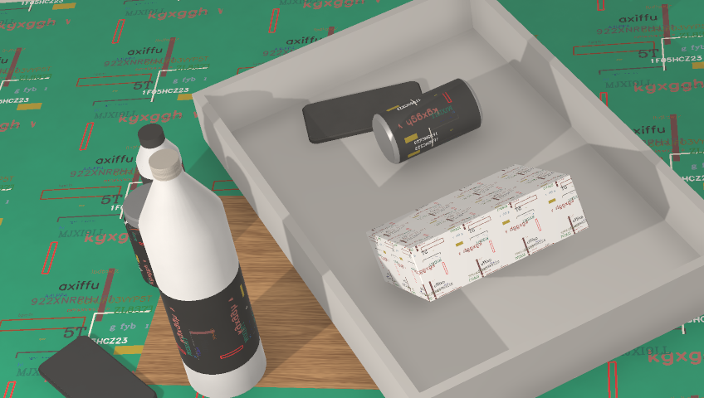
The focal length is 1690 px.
1. Please determine whether the phone seen at (353, 111) is closer to the camera than the box seen at (476, 230).
No
2. Please determine whether the can seen at (427, 120) is closer to the camera than the bottle seen at (200, 281).
No
3. Please determine whether the spot at pixel (333, 147) is closer to the camera than the spot at pixel (683, 302).
No
4. Determine the distance from the box seen at (476, 230) to the phone seen at (353, 111). (in m) Answer in a sentence.
It's about 0.40 m.
5. whats closer to the camera the spot at pixel (119, 336) or the spot at pixel (39, 113)
Answer in a sentence.
It looks like the spot at pixel (119, 336) is nearer.
